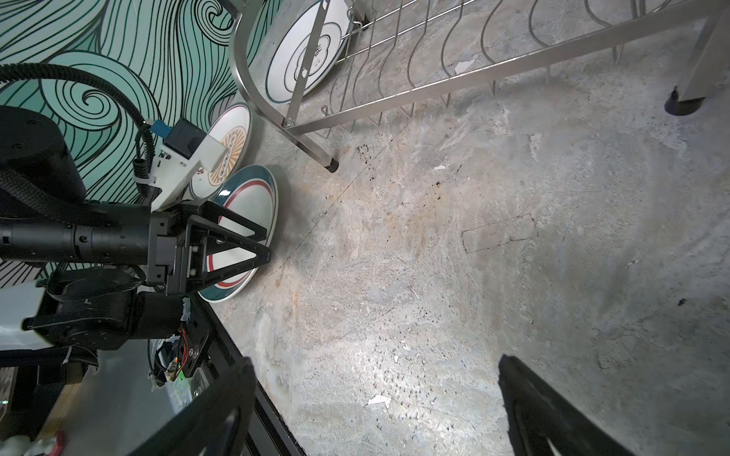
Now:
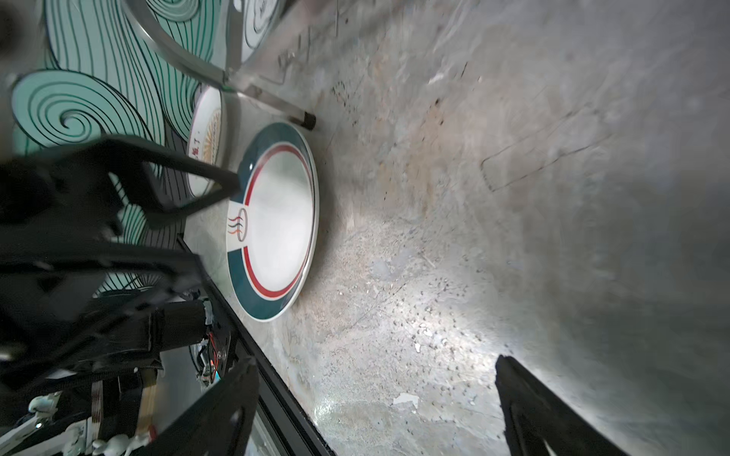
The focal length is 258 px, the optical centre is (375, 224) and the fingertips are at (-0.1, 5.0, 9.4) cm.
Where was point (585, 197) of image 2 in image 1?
[521, 269]
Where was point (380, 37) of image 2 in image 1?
[402, 125]
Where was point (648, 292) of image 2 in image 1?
[549, 332]
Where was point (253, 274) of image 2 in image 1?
[246, 279]
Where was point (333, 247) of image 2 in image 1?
[335, 269]
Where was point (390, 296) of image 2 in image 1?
[379, 316]
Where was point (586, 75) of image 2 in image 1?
[530, 196]
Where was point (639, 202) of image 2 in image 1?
[549, 278]
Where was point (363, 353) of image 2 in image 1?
[348, 360]
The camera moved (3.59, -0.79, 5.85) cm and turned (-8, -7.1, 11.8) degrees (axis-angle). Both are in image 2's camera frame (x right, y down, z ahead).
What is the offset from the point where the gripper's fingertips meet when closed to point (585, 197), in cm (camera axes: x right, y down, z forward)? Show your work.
Match in image 1: (521, 269)
Lens distortion: small
Without the rotation = (521, 269) rotated by (8, 7.1, -11.8) degrees = (568, 198)
Parallax in x = 568 - 585 = -17 px
Pixels from centre = 568 - 375 = 193 px
Depth = (focal length · move right - pixels from centre · move ahead) / parallax = (258 · 3.59 - 193 · 5.85) / (-17) = (926.22 - 1129.05) / (-17) = -202.83 / (-17) = 11.9 cm
Right of the camera = (x - centre x) · depth / focal length = (585 - 375) · 11.9 / 258 = 9.7 cm
Down from the camera = (y - centre y) · depth / focal length = (197 - 224) · 11.9 / 258 = -1.2 cm
Offset = (right, down, depth) - fingertips = (9.7, -1.2, 11.9) - (-0.1, 5.0, 9.4) = (9.8, -6.2, 2.5) cm
Between the fingers? no
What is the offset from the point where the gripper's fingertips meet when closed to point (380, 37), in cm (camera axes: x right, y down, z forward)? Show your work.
Match in image 1: (402, 125)
Lens distortion: small, but non-square pixels can throw off triangulation
Depth ≈ 21.4 cm
Right of the camera ≈ 0.4 cm
Down from the camera ≈ -14.6 cm
Offset = (right, down, depth) - fingertips = (0.4, -14.6, 21.4) - (-0.1, 5.0, 9.4) = (0.5, -19.6, 12.0) cm
Between the fingers? no
